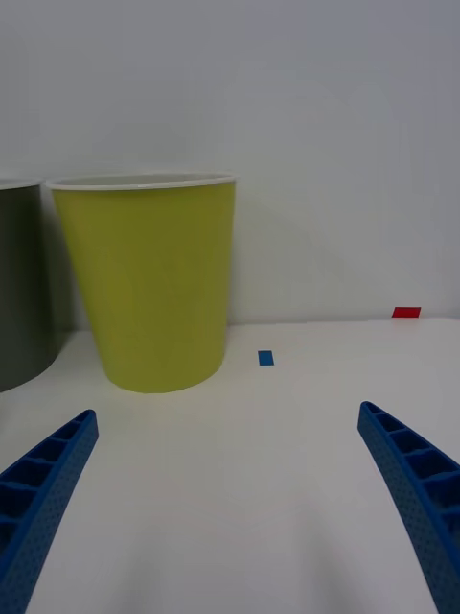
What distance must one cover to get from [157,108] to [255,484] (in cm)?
44.5

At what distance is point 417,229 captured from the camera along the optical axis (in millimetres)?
549

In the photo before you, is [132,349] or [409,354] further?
[409,354]

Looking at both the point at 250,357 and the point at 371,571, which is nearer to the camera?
the point at 371,571

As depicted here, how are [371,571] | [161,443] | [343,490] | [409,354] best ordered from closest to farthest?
1. [371,571]
2. [343,490]
3. [161,443]
4. [409,354]

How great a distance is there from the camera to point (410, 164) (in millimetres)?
510

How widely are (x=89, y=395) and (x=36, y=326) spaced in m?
0.112

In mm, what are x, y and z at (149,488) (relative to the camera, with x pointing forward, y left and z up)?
(311, 66, -151)

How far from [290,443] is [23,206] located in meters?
0.371

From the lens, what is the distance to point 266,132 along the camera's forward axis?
1.602 ft

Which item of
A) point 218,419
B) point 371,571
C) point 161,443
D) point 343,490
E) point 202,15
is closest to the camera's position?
point 371,571

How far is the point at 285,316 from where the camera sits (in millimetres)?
602

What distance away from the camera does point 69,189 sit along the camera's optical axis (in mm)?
332

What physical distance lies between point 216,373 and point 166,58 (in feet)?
1.275

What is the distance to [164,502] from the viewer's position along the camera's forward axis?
0.982 feet

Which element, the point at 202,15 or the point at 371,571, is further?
the point at 202,15

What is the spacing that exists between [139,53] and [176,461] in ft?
1.516

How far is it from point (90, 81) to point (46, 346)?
1.103 ft

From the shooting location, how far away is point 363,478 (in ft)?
1.039

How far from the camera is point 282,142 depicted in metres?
0.494

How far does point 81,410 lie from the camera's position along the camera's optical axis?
16.07 inches

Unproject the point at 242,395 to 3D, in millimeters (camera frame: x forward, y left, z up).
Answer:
(425, -16, -99)

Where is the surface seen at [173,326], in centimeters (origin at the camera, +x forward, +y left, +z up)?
(39.9, 5.8, -2.0)
